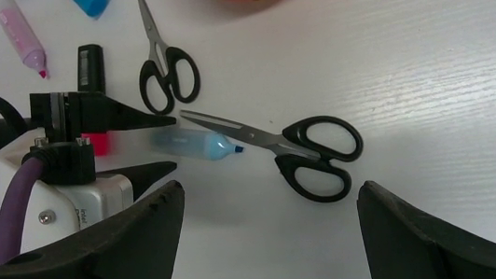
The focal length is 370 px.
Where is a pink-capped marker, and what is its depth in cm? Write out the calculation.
Location: (20, 34)
Endpoints: (11, 43), (33, 30)
Apparent size = √((33 - 11)² + (43 - 30)²) = 26 px
True size ≈ 2.5 cm
Distance = focal length × true size / apparent size = 370 × 2.5 / 26 = 35.6 cm
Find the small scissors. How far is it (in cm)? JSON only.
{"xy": [159, 68], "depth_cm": 32.2}
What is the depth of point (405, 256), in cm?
9.6
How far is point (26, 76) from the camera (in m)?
0.375
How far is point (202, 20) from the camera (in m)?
0.310
